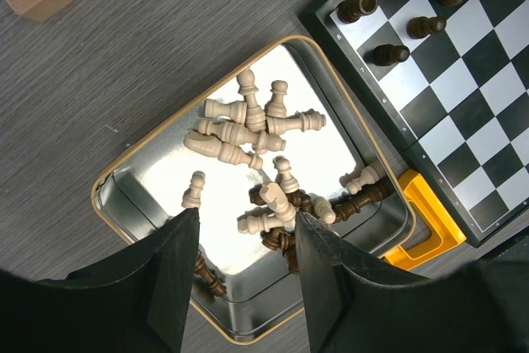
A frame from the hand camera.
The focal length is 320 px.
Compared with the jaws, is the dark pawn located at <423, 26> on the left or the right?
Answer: Right
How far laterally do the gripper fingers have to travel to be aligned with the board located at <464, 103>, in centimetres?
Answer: Right 18.4 cm
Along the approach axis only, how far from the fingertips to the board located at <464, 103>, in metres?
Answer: Around 0.136 m
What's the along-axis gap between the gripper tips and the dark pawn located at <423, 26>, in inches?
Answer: Around 5.9 in
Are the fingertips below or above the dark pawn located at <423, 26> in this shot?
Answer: Below
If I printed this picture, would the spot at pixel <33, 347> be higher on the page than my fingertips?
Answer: No
